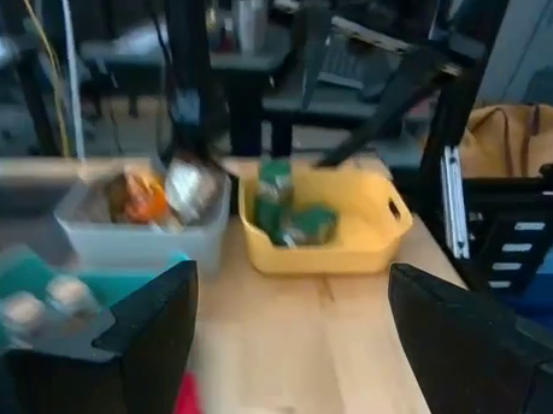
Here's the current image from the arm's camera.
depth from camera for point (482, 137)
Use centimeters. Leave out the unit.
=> 110.3
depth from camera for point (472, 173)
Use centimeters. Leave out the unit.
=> 109.2
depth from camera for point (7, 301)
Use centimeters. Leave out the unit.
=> 37.8
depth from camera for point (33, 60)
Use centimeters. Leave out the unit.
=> 181.6
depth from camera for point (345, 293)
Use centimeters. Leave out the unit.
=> 48.0
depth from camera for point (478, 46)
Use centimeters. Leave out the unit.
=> 33.2
